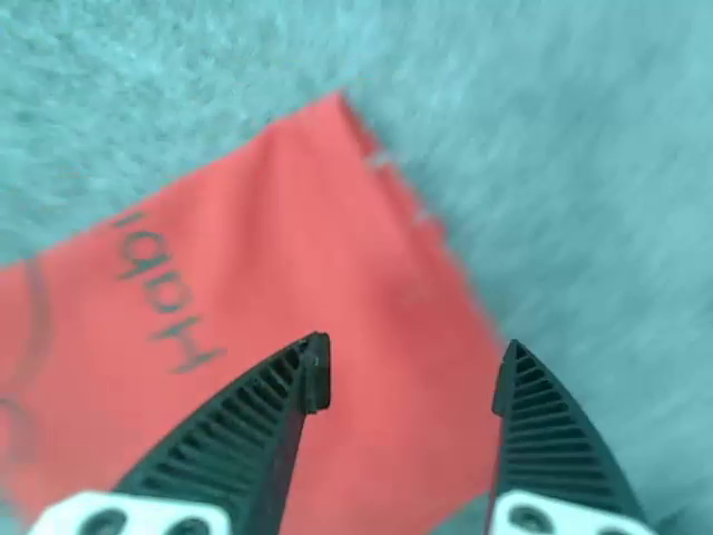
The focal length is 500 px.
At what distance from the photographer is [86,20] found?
17.0 cm

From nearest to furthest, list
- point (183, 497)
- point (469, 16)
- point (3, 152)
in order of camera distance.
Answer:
point (183, 497)
point (3, 152)
point (469, 16)

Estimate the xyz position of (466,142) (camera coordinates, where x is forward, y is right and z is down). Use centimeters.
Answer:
(19.8, 3.9, -5.0)

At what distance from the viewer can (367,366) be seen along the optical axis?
0.194 m

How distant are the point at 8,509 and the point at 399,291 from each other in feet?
0.522

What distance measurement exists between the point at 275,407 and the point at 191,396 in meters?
0.090

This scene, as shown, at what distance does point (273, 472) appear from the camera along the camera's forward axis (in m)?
0.091

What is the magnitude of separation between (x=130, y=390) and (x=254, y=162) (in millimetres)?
93

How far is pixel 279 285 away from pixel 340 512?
0.297ft

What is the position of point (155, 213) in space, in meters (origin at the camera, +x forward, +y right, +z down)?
(0.178, -0.075, -0.019)

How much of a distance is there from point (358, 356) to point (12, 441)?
4.86 inches

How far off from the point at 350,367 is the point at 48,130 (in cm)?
13.4

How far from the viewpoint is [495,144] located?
20.0 centimetres

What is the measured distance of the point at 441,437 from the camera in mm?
200

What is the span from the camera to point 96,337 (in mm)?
176

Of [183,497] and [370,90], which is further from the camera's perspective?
[370,90]

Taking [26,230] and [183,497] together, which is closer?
[183,497]

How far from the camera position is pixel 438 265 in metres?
0.198

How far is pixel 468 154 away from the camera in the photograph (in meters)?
0.198

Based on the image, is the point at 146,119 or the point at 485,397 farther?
the point at 485,397

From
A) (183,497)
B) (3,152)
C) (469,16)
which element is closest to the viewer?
(183,497)

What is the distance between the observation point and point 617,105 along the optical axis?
8.27 inches

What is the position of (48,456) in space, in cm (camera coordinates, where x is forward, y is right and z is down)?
(17.6, -11.2, 6.6)
